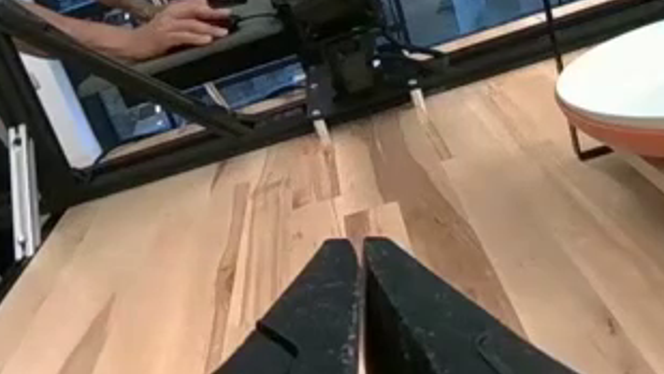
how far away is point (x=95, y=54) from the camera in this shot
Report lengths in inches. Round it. about 29 inches
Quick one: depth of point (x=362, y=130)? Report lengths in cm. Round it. about 73 centimetres
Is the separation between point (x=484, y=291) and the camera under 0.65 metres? yes
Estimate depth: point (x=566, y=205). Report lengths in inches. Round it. about 19 inches
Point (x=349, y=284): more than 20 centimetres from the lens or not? no
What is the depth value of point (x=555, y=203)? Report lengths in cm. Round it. about 48 centimetres
